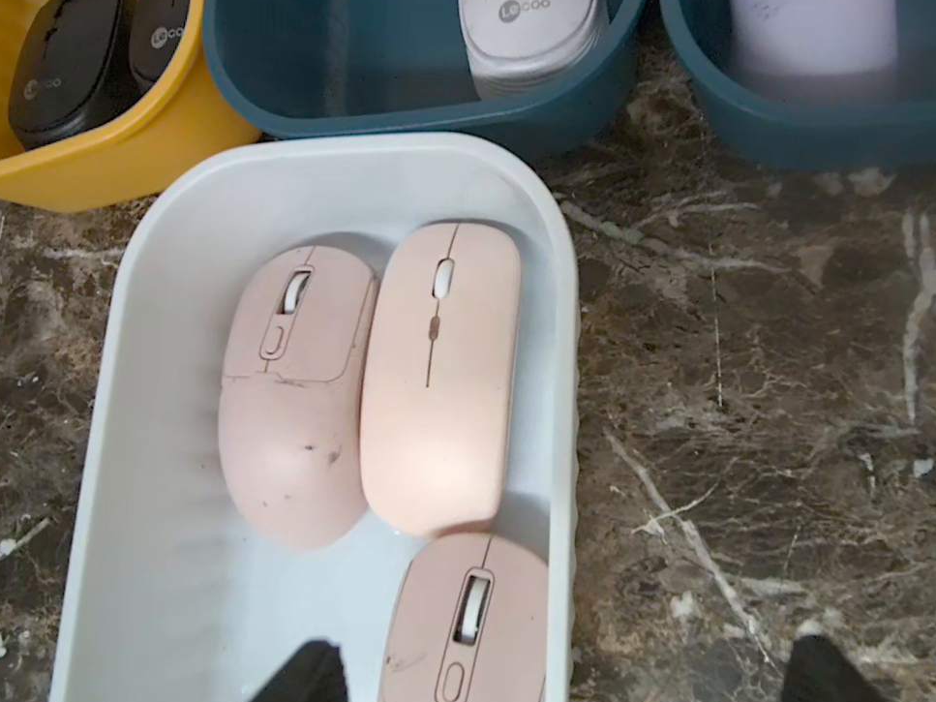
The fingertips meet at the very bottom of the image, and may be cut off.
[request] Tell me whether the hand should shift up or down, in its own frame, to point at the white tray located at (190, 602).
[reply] down
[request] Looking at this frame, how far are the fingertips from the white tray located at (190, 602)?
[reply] roughly 21.8 cm
